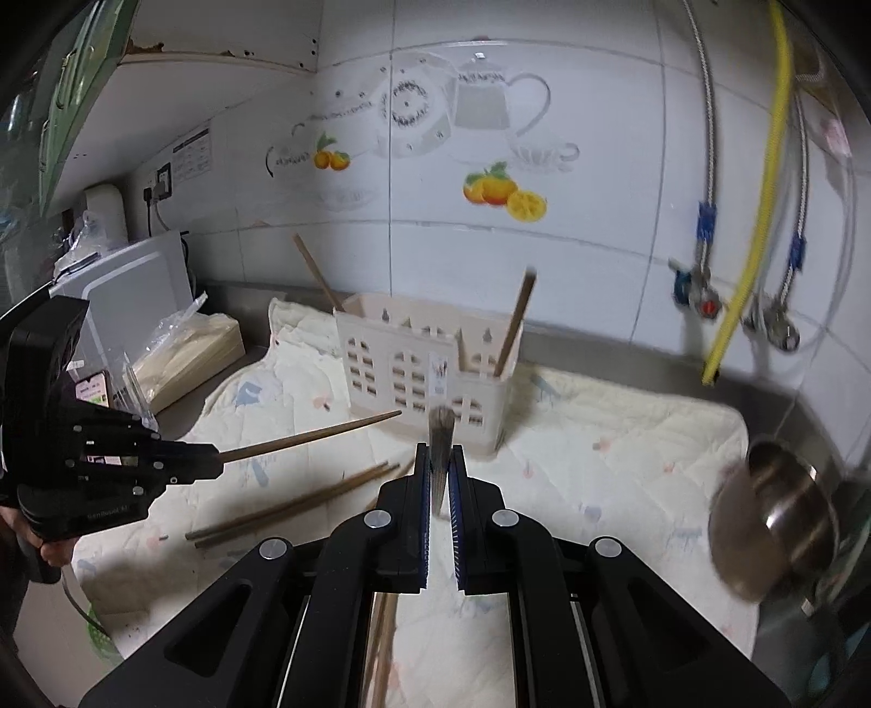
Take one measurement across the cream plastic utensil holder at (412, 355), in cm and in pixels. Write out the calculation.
Physical span ≈ 15.0 cm
Opposite edges: (406, 434), (432, 302)
Span in pixels = sqrt((432 - 406)^2 + (434 - 302)^2) = 135 px
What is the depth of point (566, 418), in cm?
39.9
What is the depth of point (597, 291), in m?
0.360
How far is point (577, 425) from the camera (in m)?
0.392
